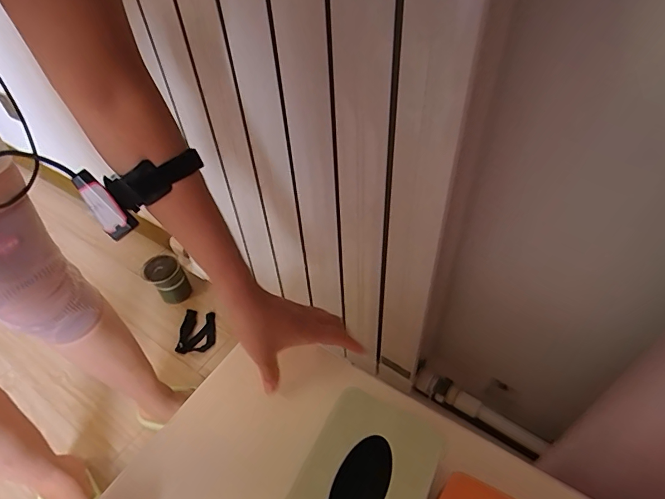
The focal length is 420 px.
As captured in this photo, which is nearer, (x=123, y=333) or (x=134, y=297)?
(x=123, y=333)

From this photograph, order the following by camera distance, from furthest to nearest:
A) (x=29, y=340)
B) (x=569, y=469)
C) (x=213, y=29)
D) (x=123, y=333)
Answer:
(x=29, y=340) > (x=123, y=333) > (x=569, y=469) > (x=213, y=29)

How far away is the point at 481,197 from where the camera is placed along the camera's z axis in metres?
0.69

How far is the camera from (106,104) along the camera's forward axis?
35.1 cm

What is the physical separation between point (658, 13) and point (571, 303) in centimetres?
50.6

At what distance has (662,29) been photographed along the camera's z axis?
12.24 inches

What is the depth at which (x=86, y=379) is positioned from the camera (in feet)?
3.15

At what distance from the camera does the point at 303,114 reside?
1.575 ft

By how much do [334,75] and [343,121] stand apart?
2.03 inches

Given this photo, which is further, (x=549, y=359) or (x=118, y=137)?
(x=549, y=359)

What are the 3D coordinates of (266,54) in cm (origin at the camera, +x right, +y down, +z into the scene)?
(-7.1, -21.2, 45.6)

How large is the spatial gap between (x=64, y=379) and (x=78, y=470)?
0.870 ft

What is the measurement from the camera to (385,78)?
393 mm

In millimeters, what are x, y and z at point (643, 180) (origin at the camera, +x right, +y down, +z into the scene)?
(388, -86, 522)

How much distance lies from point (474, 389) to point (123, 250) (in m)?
1.00

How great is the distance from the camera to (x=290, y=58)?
0.44 metres

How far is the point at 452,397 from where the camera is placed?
73.9cm

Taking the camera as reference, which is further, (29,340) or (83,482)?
(29,340)

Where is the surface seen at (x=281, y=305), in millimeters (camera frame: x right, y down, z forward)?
(-57, 63, 470)

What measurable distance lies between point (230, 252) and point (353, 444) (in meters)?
0.22

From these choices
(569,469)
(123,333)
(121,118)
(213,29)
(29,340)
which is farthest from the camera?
(29,340)

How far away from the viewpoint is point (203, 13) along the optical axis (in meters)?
0.46

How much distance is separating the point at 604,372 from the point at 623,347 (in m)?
0.06
